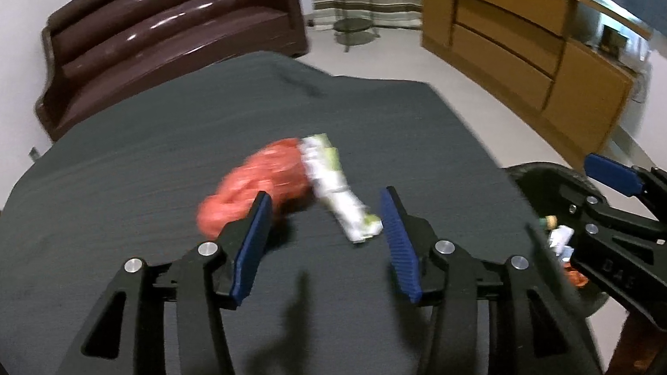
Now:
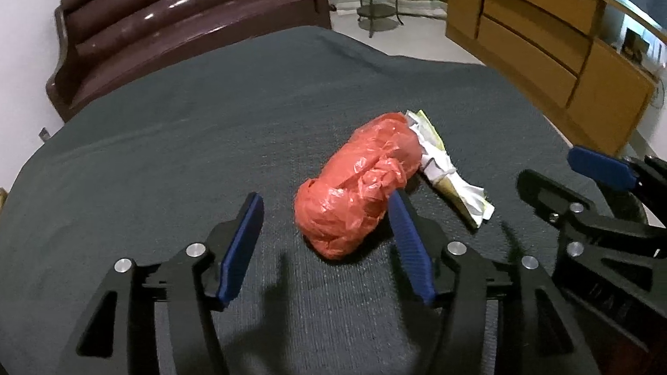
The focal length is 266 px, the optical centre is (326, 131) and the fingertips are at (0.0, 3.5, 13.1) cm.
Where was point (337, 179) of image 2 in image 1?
[222, 197]
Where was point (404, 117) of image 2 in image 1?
[299, 142]
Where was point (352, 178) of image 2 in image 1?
[236, 197]
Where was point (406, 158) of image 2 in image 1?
[291, 178]
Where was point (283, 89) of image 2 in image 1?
[222, 116]
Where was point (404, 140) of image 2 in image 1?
[291, 163]
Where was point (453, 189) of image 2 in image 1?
[336, 206]
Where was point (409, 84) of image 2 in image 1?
[332, 106]
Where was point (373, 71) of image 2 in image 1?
[306, 94]
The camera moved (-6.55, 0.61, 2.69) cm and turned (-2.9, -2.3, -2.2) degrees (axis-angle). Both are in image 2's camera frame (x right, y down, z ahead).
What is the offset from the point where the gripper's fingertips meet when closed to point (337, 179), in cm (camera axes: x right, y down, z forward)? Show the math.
In image 1: (222, 197)
Lens distortion: too large to triangulate
Depth ≈ 13.5 cm
Right of the camera = (x − centre x) × depth / focal length = (337 − 326) × 13.5 / 266 = 0.6 cm
Down from the camera = (y − centre y) × depth / focal length = (179 − 131) × 13.5 / 266 = 2.4 cm
Offset = (right, down, depth) − fingertips = (0.6, 2.4, 13.5) − (0.0, 3.5, 13.1) = (0.6, -1.1, 0.4) cm
Between the fingers? maybe
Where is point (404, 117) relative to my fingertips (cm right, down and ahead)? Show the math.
In image 1: (299, 142)
Lens distortion: small
Without the rotation = (299, 142) rotated by (2.9, 2.3, 2.2) degrees = (310, 128)
Disparity in x = 310 − 404 = -94 px
Pixels from centre = 310 − 326 = -16 px
Depth = (focal length × move right − pixels from centre × move ahead) / disparity = (266 × (-6.55) − (-16) × 2.69) / (-94) = (-1742.3 − (-43.04)) / (-94) = -1699.26 / (-94) = 18.1 cm
Right of the camera ≈ 5.5 cm
Down from the camera ≈ -1.0 cm
Offset = (right, down, depth) − fingertips = (5.5, -1.0, 18.1) − (0.0, 3.5, 13.1) = (5.5, -4.5, 5.0) cm
Between the fingers? no
